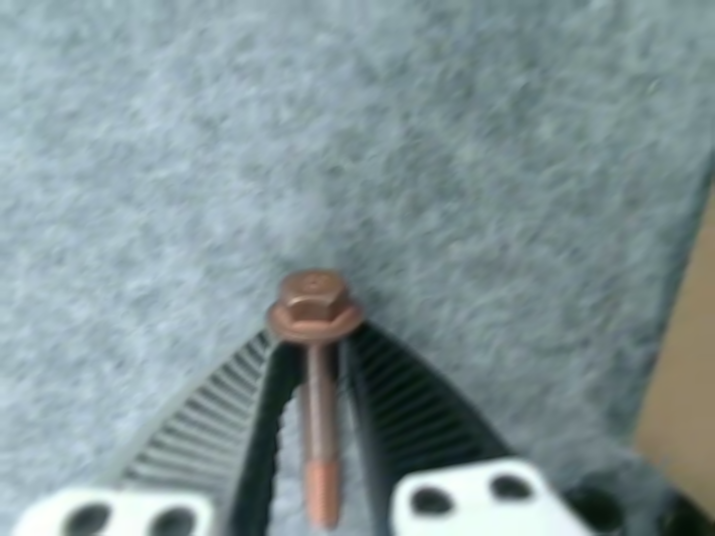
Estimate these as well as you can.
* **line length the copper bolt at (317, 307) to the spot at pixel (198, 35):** 6 centimeters.
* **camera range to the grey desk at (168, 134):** 11 centimeters.
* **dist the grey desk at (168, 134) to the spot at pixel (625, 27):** 10 centimeters.
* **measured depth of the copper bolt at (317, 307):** 11 centimeters.
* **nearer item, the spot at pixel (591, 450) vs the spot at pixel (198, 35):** The spot at pixel (198, 35).
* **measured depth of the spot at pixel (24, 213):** 12 centimeters.
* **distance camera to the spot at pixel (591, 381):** 13 centimeters.
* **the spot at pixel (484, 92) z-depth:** 11 centimeters.
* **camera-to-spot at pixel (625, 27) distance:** 11 centimeters.
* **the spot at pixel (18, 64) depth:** 11 centimeters.
